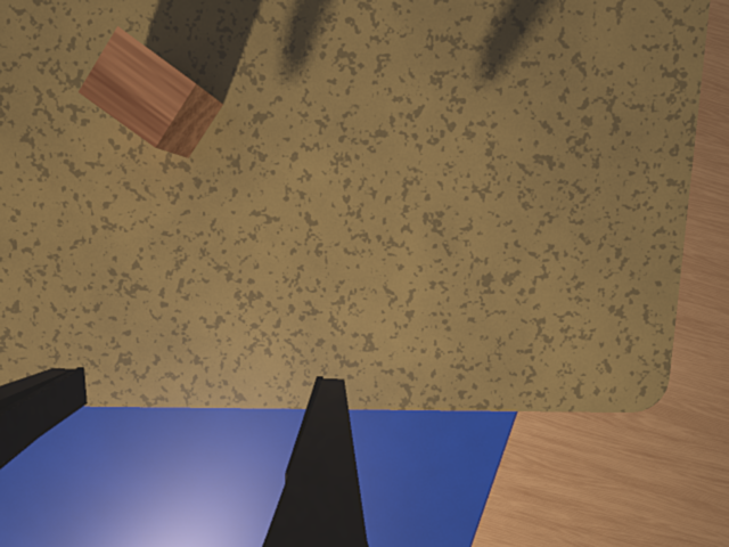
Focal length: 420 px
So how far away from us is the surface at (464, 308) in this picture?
7.3in
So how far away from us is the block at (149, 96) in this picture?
5.8in
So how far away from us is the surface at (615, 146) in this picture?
6.9in
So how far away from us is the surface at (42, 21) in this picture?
6.7in
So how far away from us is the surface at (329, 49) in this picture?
6.7in
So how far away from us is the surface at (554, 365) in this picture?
7.4in
